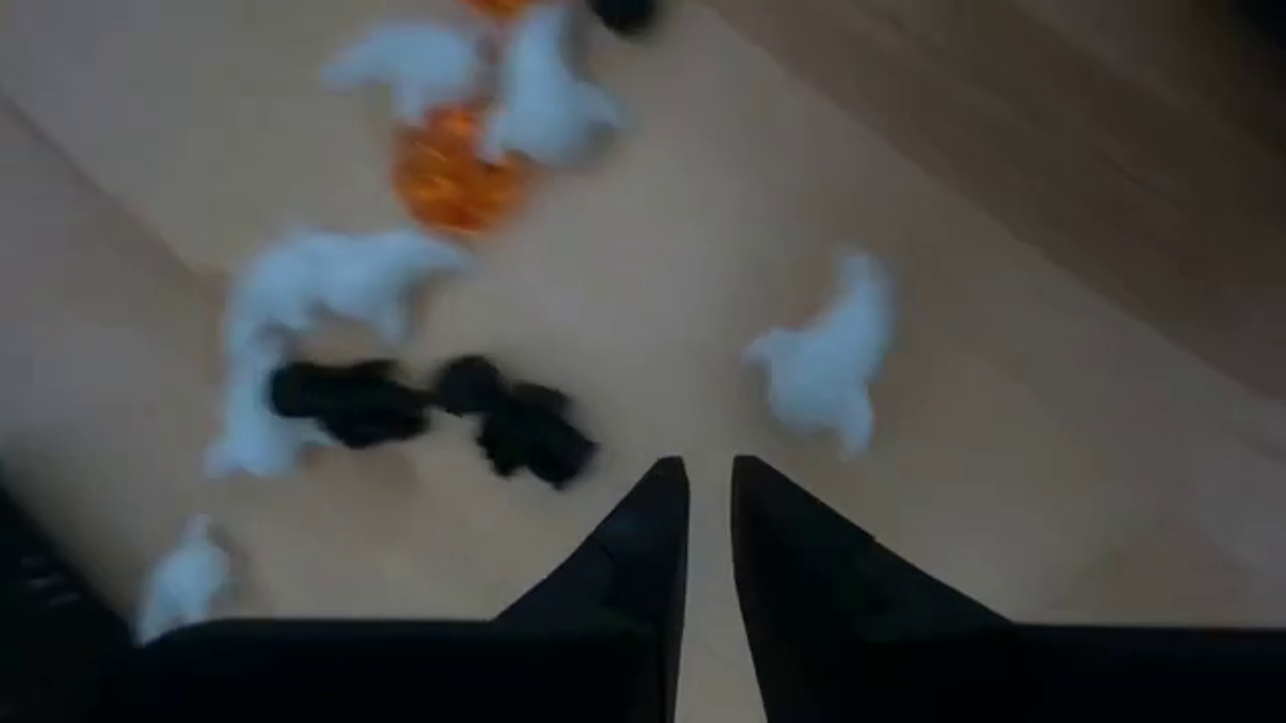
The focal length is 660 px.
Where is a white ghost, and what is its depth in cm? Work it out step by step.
Position in the image: (824, 372)
Endpoints: (760, 333), (882, 359)
Span in pixels = √((882 - 760)² + (359 - 333)²) = 125 px
Real span ≈ 2.2 cm
Distance from the camera = focal length × real span / span in pixels = 660 × 2.2 / 125 = 11.6 cm
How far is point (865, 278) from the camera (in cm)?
11.5
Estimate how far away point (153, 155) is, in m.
0.155
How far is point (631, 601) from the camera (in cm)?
6.0
